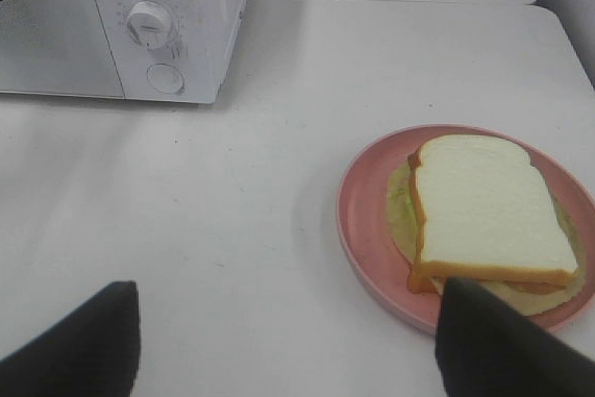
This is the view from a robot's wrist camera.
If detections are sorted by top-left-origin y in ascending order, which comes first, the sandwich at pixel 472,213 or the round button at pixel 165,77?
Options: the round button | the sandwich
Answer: the round button
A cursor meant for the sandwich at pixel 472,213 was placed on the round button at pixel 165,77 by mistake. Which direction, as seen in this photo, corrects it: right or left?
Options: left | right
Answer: right
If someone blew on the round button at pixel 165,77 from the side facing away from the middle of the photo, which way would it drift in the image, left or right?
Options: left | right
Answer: right
